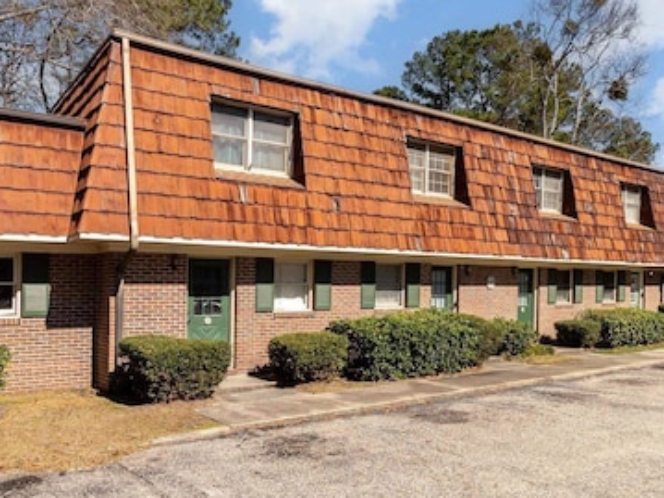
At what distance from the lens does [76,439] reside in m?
7.41

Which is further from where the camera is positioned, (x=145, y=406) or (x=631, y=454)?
(x=145, y=406)

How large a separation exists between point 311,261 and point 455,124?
5767mm

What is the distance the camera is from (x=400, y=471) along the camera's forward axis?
6622mm

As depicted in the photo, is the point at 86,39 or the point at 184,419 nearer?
the point at 184,419

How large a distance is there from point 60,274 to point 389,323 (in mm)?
6254

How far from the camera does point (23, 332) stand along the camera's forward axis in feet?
32.6

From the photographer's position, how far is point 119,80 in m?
9.98

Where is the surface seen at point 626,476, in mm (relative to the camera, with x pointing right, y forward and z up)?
(3087, 6694, -2389)

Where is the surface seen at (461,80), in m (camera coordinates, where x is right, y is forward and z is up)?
(7.61, 36.15, 10.01)

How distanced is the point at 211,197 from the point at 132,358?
306 centimetres

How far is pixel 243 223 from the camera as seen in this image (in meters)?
10.9

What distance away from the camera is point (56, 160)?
9977mm

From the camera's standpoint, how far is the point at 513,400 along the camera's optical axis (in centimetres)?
1065

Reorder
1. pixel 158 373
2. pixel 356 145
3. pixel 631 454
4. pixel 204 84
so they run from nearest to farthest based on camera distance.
pixel 631 454, pixel 158 373, pixel 204 84, pixel 356 145

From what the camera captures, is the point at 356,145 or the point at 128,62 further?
the point at 356,145

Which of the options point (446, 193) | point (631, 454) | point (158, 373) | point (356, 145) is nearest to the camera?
point (631, 454)

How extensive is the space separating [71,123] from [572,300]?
1598cm

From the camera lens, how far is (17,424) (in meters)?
7.98

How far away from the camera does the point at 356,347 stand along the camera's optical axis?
11.8m

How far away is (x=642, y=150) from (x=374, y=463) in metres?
43.5

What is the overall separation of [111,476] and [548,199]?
630 inches

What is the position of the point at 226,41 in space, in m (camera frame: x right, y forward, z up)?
(-4.47, 25.15, 8.76)
